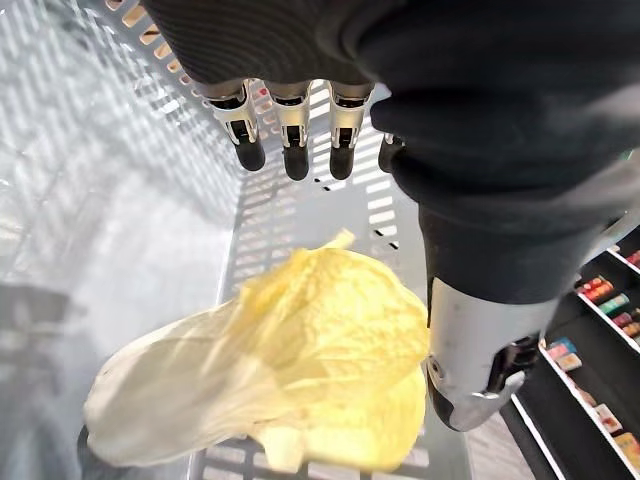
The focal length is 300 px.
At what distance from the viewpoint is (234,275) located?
1.034 ft

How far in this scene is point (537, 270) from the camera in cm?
6.3

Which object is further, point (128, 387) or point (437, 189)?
point (128, 387)

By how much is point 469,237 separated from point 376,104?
35mm

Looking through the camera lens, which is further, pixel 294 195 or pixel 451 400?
pixel 294 195

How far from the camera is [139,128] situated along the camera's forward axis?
0.27 m

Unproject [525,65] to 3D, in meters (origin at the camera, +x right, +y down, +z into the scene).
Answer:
(0.025, -0.024, 0.039)

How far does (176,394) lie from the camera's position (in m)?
0.16

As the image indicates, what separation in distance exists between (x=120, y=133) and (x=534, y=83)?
307mm

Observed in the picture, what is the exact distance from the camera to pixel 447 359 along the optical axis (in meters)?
0.09

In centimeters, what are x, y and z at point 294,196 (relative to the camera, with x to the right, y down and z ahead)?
(-3.5, -5.5, 31.2)

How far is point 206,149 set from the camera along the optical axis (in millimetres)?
346

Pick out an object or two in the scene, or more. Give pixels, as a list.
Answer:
- cabbage (291, 371)

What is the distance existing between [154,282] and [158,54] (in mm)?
196

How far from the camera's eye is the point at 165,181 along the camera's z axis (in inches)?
11.41

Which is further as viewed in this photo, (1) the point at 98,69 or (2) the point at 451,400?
(1) the point at 98,69

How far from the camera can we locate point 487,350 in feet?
0.27

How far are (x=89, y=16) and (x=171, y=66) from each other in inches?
2.70
